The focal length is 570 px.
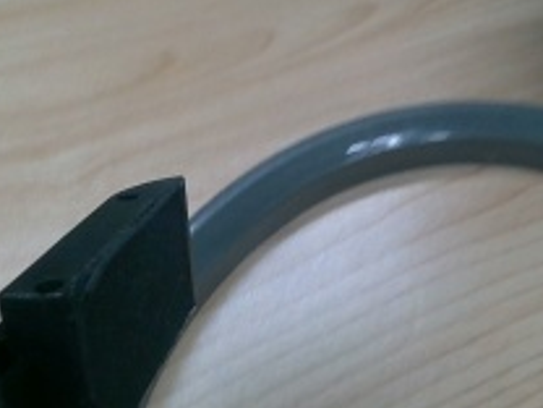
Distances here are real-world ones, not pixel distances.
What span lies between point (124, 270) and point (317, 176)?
0.395ft

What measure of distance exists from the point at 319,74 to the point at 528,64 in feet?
0.304

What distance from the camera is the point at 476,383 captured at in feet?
0.531

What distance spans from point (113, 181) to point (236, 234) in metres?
0.048

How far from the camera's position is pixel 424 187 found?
0.198m

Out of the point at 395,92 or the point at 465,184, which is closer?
the point at 465,184

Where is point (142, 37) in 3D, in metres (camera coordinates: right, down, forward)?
(-0.051, -0.067, 0.235)

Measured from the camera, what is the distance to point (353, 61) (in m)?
0.230

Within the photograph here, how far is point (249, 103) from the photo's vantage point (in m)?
0.218

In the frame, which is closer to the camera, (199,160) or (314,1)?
(199,160)

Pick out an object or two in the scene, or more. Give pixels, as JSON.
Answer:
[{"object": "ring", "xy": [452, 126]}]

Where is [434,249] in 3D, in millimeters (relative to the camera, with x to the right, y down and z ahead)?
(55, 15, 185)

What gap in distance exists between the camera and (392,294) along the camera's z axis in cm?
17.7

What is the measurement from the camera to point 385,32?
24.0cm

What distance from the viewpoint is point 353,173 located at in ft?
0.647

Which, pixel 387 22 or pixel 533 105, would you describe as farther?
pixel 387 22

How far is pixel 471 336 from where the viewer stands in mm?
169

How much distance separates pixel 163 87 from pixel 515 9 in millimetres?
165
